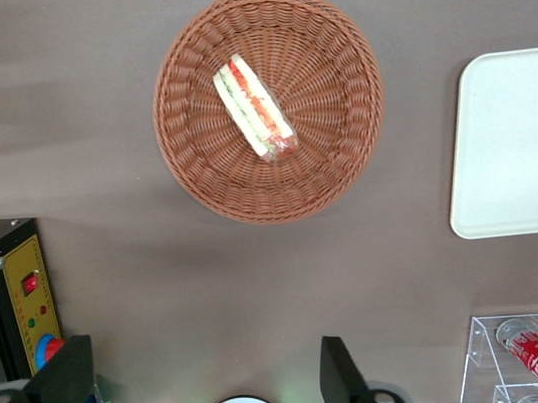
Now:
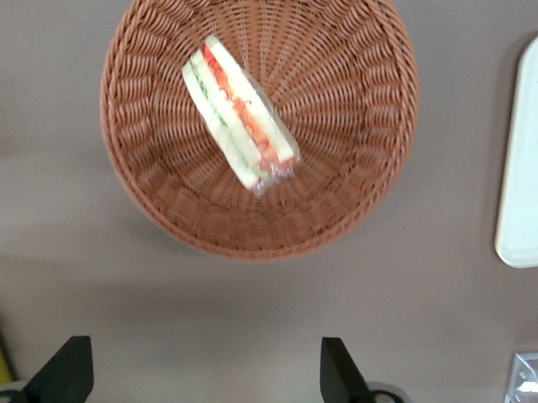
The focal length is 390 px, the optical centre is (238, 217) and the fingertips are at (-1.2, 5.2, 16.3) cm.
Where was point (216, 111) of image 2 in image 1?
[238, 105]
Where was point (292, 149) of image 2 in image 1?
[293, 132]
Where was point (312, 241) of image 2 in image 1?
[306, 208]
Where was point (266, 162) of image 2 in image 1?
[274, 138]
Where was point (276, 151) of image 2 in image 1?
[281, 131]
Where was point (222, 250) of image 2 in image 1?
[237, 213]
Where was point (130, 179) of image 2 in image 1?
[172, 156]
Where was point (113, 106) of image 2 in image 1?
[163, 101]
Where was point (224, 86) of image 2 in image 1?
[244, 88]
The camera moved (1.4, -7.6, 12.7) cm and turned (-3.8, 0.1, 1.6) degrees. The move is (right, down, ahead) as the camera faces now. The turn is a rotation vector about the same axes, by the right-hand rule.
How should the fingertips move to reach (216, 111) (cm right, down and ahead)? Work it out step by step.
Same point in image 1: (238, 105)
Lens distortion: small
With the camera's turn undone = (238, 105) rotated by (3.8, -0.1, -1.6) degrees = (234, 76)
Shift in y = 76 - 111 = -35 px
Pixels from centre = 76 - 217 = -141 px
Depth = (focal length * move down - pixels from centre * move ahead) / shift = (390 * (-7.6) - (-141) * 12.7) / (-35) = (-2964 - (-1790.7)) / (-35) = -1173.3 / (-35) = 33.5 cm
Right of the camera = (x - centre x) * depth / focal length = (216 - 238) * 33.5 / 390 = -1.9 cm
Down from the camera = (y - centre y) * depth / focal length = (111 - 217) * 33.5 / 390 = -9.1 cm
From the fingertips = (right, down, depth) - fingertips = (-1.9, -9.1, 33.5) - (-1.2, 5.2, 16.3) = (-0.7, -14.3, 17.2) cm
Between the fingers? no
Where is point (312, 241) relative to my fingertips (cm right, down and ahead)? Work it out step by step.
Same point in image 1: (306, 208)
Lens distortion: small
With the camera's turn undone = (306, 208) rotated by (3.8, -0.1, -1.6) degrees = (305, 180)
Shift in y = 180 - 241 = -61 px
Pixels from centre = 180 - 217 = -37 px
Depth = (focal length * move down - pixels from centre * move ahead) / shift = (390 * (-7.6) - (-37) * 12.7) / (-61) = (-2964 - (-469.9)) / (-61) = -2494.1 / (-61) = 40.9 cm
Right of the camera = (x - centre x) * depth / focal length = (312 - 238) * 40.9 / 390 = 7.8 cm
Down from the camera = (y - centre y) * depth / focal length = (241 - 217) * 40.9 / 390 = 2.5 cm
From the fingertips = (right, down, depth) - fingertips = (7.8, 2.5, 40.9) - (-1.2, 5.2, 16.3) = (9.0, -2.7, 24.6) cm
Between the fingers? no
